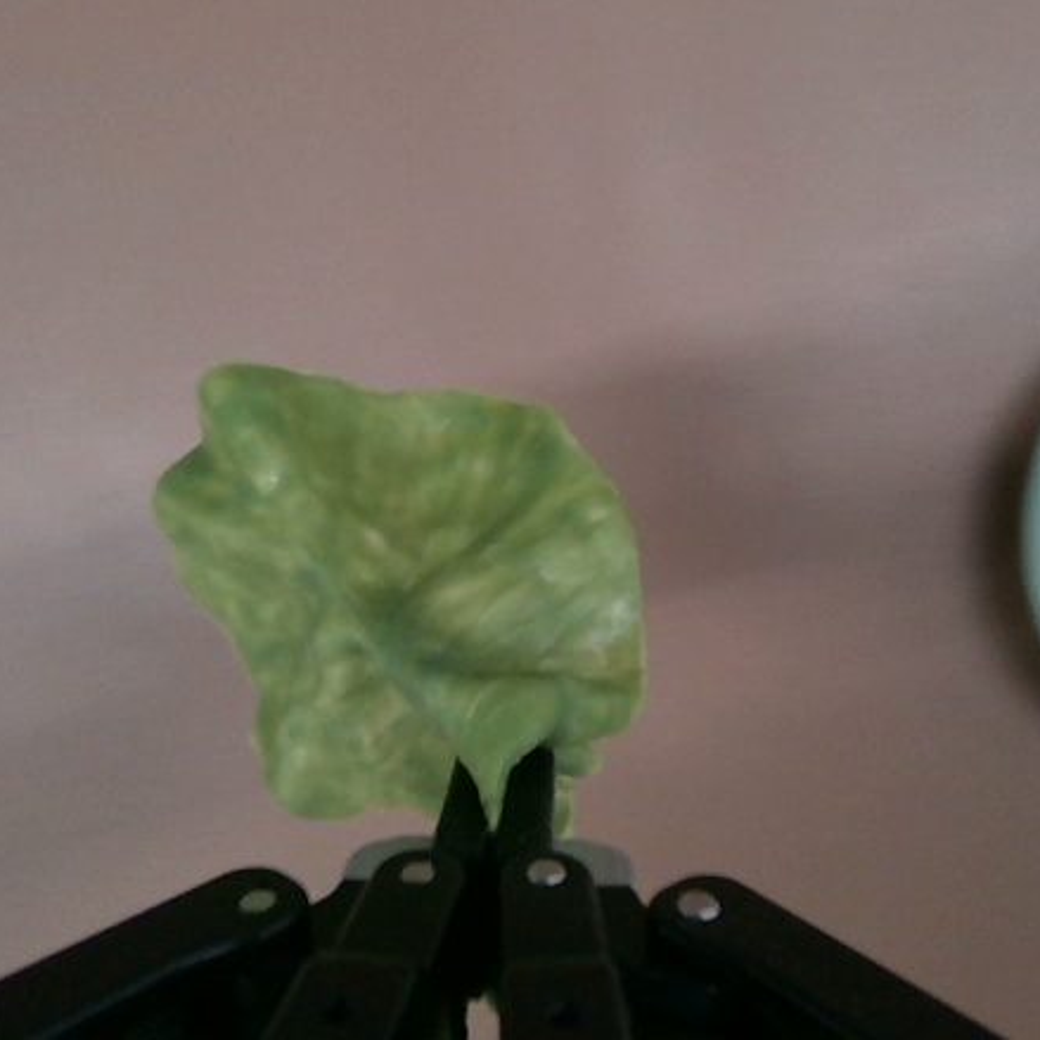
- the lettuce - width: 7.9 centimetres.
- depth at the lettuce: 15.6 centimetres.
